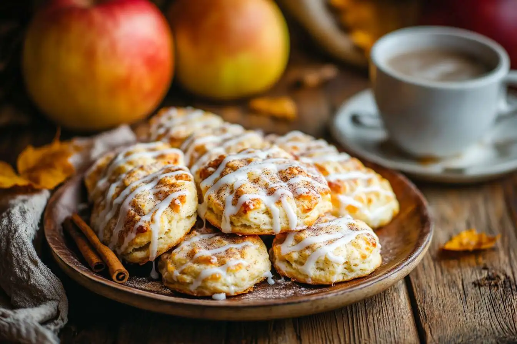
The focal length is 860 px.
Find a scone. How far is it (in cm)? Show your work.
Pixel: (261, 193)
Edges: (199, 191), (330, 195)
Size in pixels = sqrt((330 - 199)^2 + (195 - 191)^2) = 131 px
Physical size ≈ 7.4 cm
Depth = focal length * physical size / size in pixels = 860 * 7.4 / 131 = 48.6 cm
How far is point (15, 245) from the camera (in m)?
0.506
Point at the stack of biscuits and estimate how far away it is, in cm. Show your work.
Pixel: (237, 205)
Edges: (87, 187), (387, 221)
Size in pixels = sqrt((387 - 87)^2 + (221 - 187)^2) = 302 px
Physical size ≈ 17.3 cm
Depth = focal length * physical size / size in pixels = 860 * 17.3 / 302 = 49.3 cm
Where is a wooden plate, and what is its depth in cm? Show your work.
Pixel: (264, 296)
Edges: (65, 271), (422, 255)
Size in pixels = sqrt((422 - 65)^2 + (271 - 255)^2) = 357 px
Physical size ≈ 19.5 cm
Depth = focal length * physical size / size in pixels = 860 * 19.5 / 357 = 47.0 cm
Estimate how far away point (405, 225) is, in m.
0.531
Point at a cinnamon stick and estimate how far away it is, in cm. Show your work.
Pixel: (103, 252)
Edges: (74, 213), (125, 280)
Size in pixels = sqrt((125 - 74)^2 + (280 - 213)^2) = 84 px
Physical size ≈ 4.7 cm
Depth = focal length * physical size / size in pixels = 860 * 4.7 / 84 = 48.1 cm
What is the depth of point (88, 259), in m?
0.481
